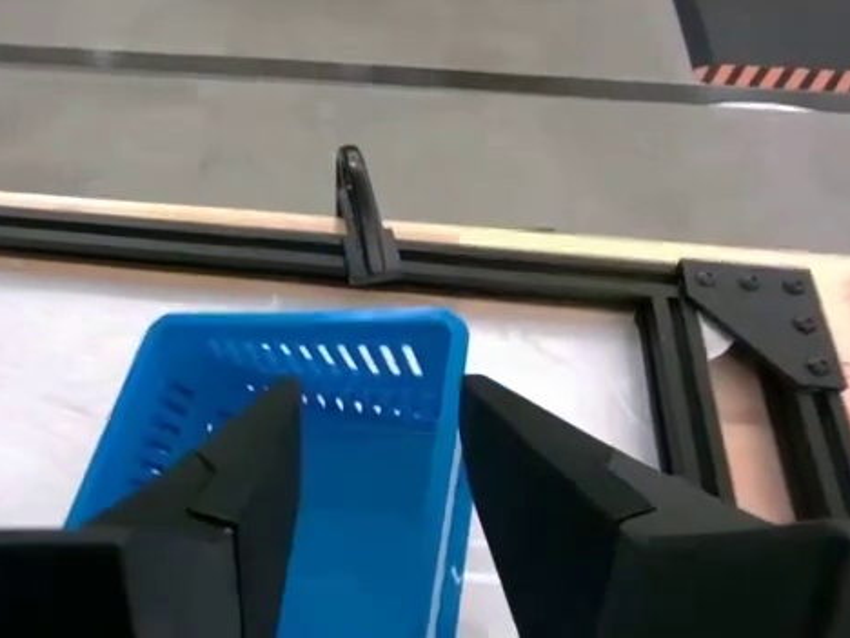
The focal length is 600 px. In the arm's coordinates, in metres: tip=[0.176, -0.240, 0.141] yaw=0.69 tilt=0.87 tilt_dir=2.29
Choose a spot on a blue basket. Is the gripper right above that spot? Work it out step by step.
Blue basket: pixel (382, 595)
Spot straight below the gripper: (381, 535)
Error right in the image ≈ -0.001 m
Error up in the image ≈ -0.022 m
Image right, in the arm's axes = (cos(yaw), sin(yaw)) = (cos(0.69), sin(0.69)) = (0.771, 0.637)
Image up, in the arm's axes = (-sin(yaw), cos(yaw)) = (-0.637, 0.771)
Move = error right × image right + error up × image up = -0.001 × (0.771, 0.637) + (-0.022) × (-0.637, 0.771) = (0.013, -0.018) m
New position = tip + move = (0.176, -0.240) + (0.013, -0.018) = (0.189, -0.258) m
Distance to move = √(0.013² + (-0.018)²) = 0.022 m
Lined up (within 0.02 m)? 0.022 ≥ 0.02, so no
